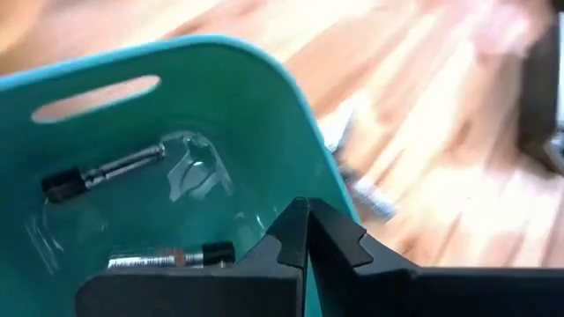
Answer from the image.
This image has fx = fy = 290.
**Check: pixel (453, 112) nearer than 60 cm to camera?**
Yes.

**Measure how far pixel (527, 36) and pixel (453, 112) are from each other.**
18.7 cm.

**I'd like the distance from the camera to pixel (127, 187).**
11.9 cm.

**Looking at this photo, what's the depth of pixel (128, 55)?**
7.2 cm.

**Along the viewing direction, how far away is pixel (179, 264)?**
12.2 cm.

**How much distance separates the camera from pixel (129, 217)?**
11.9 cm.

